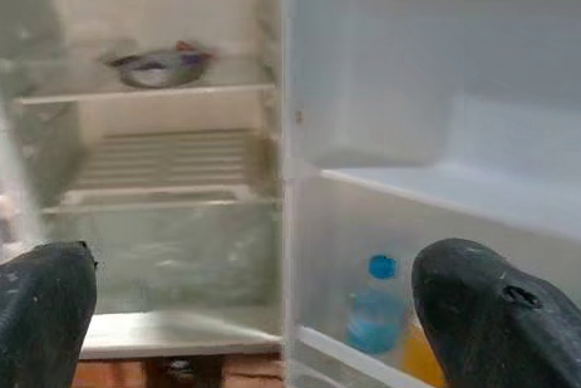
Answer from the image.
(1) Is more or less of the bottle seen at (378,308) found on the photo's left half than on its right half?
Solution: less
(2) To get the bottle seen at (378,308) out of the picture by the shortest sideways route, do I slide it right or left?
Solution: right
